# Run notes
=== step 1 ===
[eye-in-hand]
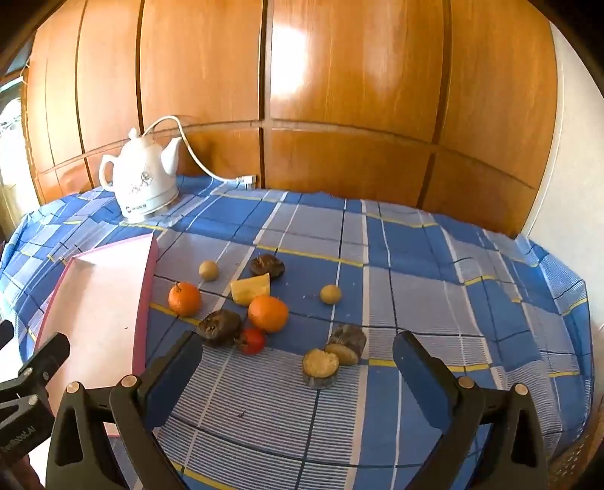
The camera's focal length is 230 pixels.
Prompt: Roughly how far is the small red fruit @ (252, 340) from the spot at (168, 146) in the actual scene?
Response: 427 millimetres.

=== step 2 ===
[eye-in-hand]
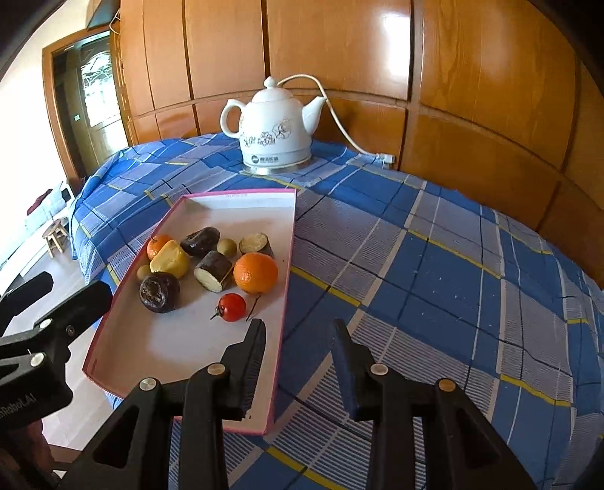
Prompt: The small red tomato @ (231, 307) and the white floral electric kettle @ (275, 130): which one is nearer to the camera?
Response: The small red tomato.

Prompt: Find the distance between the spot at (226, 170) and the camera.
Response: 467 millimetres.

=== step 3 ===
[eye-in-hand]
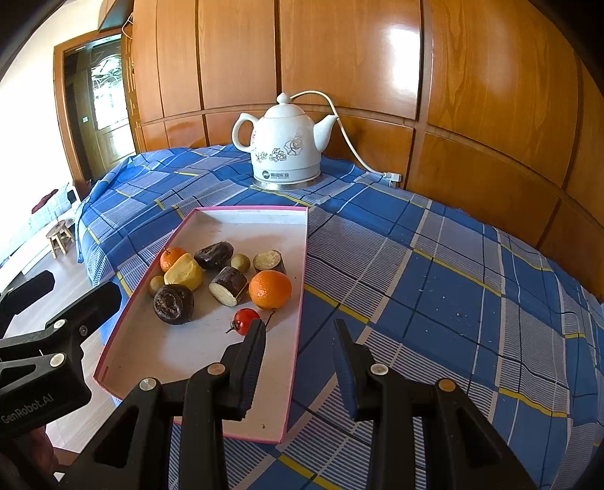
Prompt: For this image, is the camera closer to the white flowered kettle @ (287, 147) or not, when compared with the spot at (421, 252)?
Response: No.

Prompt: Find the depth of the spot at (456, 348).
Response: 200 millimetres.

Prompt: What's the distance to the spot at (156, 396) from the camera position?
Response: 59 millimetres.

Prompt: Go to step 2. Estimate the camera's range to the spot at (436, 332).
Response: 198 millimetres.

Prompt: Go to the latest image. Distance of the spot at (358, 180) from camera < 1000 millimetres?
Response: Yes.

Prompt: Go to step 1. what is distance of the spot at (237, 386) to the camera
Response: 190 millimetres.

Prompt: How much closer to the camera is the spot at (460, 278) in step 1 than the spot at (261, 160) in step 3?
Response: 112 millimetres.

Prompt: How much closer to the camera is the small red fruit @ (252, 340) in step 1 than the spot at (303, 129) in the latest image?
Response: 182 millimetres.

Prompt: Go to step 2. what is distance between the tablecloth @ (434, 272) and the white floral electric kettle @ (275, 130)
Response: 353 millimetres.

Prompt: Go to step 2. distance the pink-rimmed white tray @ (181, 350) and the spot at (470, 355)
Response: 284 millimetres.

